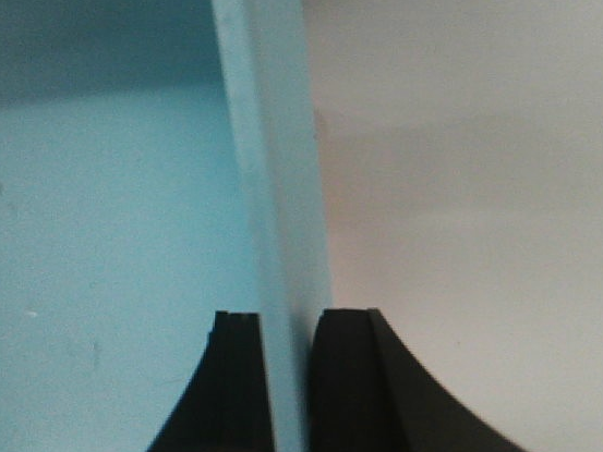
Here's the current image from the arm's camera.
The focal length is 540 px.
what depth is pixel column 256, row 53 at
It's 3.4 inches away.
Along the viewing direction, how far away is pixel column 76, row 113?
That's 7.3 inches.
I'd like the distance from the camera to pixel column 91, row 252.
I'd say 7.6 inches.
Report the depth value at pixel column 554, row 161.
Somewhere near 10.7 inches.
need distance pixel column 256, row 53 to pixel column 168, row 46
It's about 4.1 inches.
camera to pixel column 16, row 78 distance pls
The depth is 7.3 inches.
